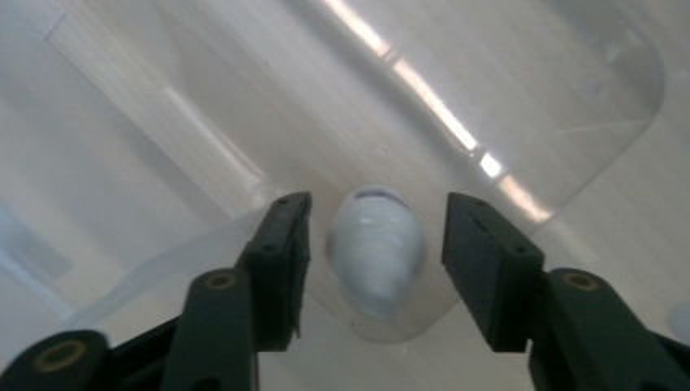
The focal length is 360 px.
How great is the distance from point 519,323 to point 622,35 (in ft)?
0.459

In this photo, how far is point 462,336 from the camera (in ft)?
0.546

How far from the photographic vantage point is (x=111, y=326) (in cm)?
17.6

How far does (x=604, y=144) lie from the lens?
0.151m

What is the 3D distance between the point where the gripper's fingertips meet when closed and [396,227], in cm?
1.6

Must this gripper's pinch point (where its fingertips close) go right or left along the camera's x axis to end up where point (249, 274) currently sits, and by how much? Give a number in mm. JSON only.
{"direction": "left", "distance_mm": 28}

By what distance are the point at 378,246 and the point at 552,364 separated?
58mm

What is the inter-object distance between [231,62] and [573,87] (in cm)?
14.7

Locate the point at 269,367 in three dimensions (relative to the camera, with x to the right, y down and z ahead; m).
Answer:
(-0.037, 0.085, 0.174)

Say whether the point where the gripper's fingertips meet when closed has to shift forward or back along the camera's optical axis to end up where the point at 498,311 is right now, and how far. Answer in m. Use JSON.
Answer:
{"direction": "back", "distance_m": 0.038}

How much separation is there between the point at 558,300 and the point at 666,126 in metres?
0.139

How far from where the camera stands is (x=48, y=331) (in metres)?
0.179

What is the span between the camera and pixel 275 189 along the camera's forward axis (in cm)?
16.2

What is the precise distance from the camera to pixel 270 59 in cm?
15.4

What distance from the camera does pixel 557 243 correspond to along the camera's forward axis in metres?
0.158

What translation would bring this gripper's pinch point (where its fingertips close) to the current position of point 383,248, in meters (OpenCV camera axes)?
(0.003, 0.010, 0.000)

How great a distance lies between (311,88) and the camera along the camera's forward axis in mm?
155

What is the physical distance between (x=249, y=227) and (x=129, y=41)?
0.324ft

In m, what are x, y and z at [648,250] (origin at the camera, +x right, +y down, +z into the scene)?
(0.135, 0.024, 0.156)

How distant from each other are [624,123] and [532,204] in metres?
0.050

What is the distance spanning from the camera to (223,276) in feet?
0.229

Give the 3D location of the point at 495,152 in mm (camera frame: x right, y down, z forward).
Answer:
(66, -19, 154)
